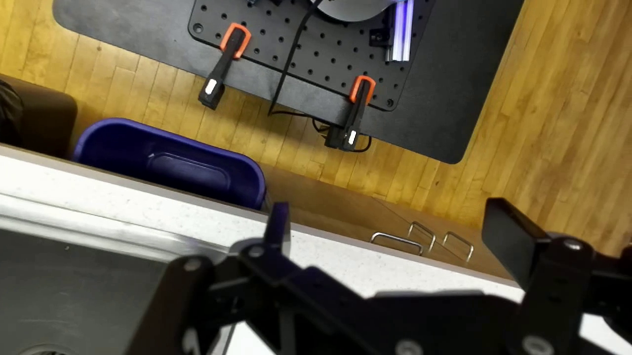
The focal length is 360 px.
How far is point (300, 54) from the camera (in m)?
0.480
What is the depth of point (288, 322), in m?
0.097
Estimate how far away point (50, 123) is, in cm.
90.4
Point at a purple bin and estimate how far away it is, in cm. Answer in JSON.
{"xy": [113, 143], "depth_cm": 82.7}
